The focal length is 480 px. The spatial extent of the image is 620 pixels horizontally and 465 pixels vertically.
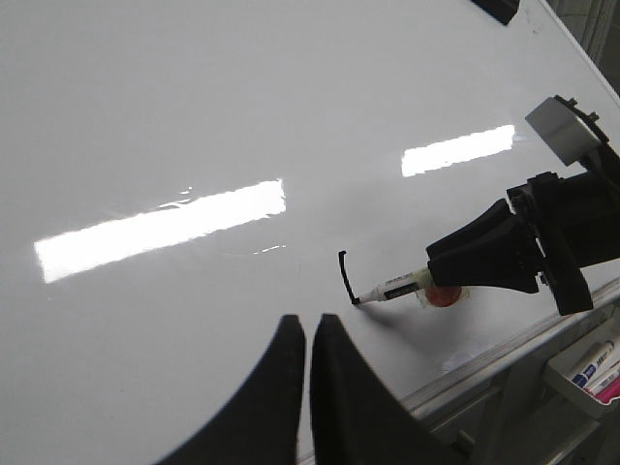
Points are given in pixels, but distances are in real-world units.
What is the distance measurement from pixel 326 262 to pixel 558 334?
0.848 ft

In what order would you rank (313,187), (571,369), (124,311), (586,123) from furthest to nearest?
1. (571,369)
2. (313,187)
3. (124,311)
4. (586,123)

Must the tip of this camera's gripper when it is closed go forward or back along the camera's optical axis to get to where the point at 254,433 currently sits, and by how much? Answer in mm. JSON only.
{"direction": "back", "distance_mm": 50}

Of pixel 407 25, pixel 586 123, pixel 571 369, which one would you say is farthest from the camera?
pixel 571 369

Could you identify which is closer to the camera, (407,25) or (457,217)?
(457,217)

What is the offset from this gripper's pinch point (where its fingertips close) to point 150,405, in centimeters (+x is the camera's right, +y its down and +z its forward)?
(-9.9, 8.7, 18.3)

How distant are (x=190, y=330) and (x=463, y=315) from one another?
24.9 cm

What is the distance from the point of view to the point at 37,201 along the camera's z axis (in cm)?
32.1

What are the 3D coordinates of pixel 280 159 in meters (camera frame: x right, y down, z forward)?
(-0.027, -0.048, 0.424)

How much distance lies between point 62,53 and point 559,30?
704mm

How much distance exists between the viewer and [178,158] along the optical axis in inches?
14.92

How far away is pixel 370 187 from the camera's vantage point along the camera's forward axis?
458 millimetres

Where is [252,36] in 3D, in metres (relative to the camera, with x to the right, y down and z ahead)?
(-0.057, -0.172, 0.466)

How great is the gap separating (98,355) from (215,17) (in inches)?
12.44

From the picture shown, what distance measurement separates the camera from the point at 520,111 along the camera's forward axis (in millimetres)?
610

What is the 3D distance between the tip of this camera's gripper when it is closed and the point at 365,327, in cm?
28.4

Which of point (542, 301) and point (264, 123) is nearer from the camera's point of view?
point (264, 123)

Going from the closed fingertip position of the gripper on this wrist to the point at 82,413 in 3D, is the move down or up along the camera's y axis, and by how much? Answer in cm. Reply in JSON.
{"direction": "down", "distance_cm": 8.4}

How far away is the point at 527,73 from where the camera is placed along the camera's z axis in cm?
65.3

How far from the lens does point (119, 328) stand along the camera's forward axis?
1.019 feet

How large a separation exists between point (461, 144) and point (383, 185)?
132mm

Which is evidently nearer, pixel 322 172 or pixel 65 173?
pixel 65 173

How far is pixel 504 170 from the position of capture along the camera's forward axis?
0.553 metres

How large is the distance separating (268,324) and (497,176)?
33.2 cm

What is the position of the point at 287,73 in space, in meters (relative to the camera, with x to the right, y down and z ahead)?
(-0.023, -0.137, 0.468)

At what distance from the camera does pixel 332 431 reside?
7.1 cm

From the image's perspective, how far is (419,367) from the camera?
0.394m
